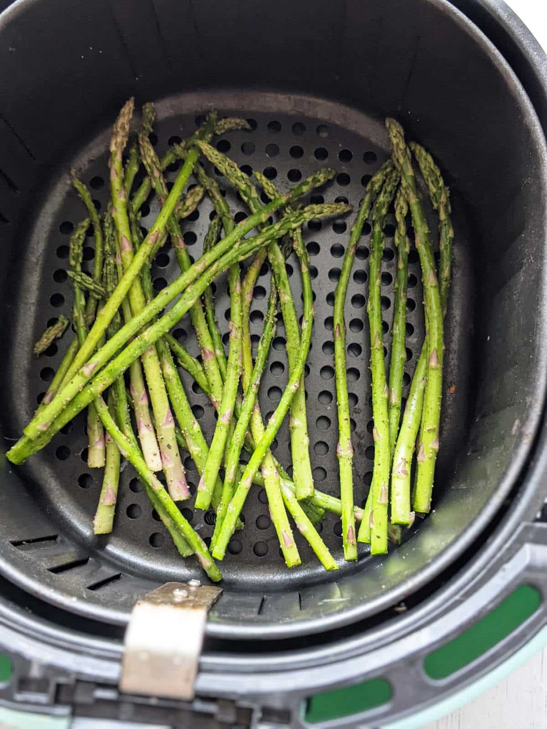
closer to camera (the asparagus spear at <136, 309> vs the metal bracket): metal bracket
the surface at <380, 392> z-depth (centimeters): 36.1
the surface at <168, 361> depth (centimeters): 37.0
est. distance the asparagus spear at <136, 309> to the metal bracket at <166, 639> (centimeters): 15.7
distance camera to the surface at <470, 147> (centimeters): 36.0
